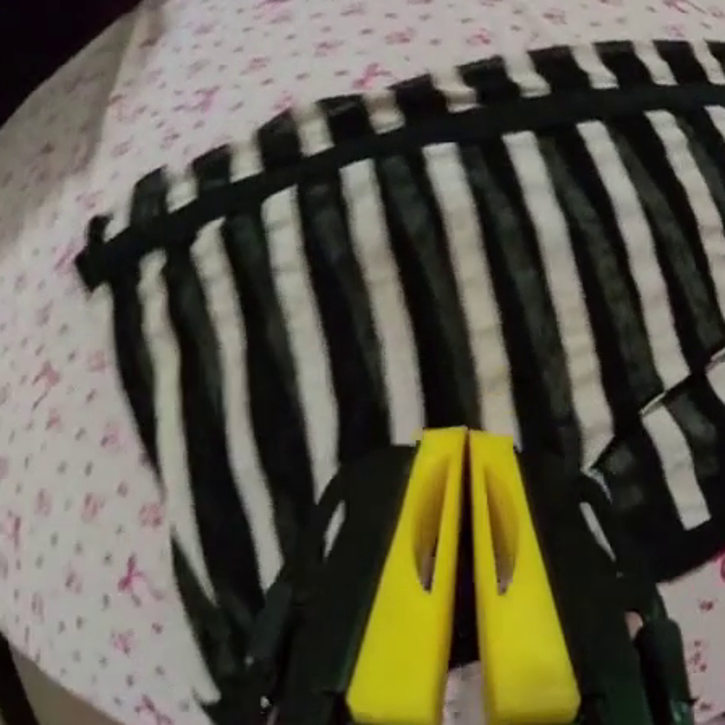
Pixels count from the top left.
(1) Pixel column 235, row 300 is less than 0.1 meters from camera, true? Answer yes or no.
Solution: no
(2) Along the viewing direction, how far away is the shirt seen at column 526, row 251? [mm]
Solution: It's about 224 millimeters away.
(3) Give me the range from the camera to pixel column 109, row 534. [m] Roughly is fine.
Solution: Roughly 0.27 meters from the viewpoint.
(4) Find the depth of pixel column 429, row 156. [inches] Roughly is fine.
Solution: I'd estimate 10 inches.
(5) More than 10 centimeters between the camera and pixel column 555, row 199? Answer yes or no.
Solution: yes
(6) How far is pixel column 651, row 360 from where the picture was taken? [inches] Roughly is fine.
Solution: The camera is 8 inches from pixel column 651, row 360.
